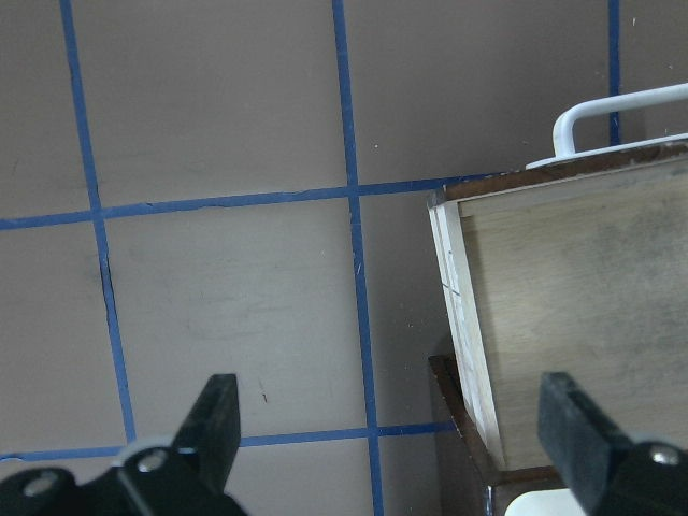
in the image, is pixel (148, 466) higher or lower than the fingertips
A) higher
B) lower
B
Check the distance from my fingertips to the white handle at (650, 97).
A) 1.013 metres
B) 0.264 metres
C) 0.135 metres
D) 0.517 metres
B
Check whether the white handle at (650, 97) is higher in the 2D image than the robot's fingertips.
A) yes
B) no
A
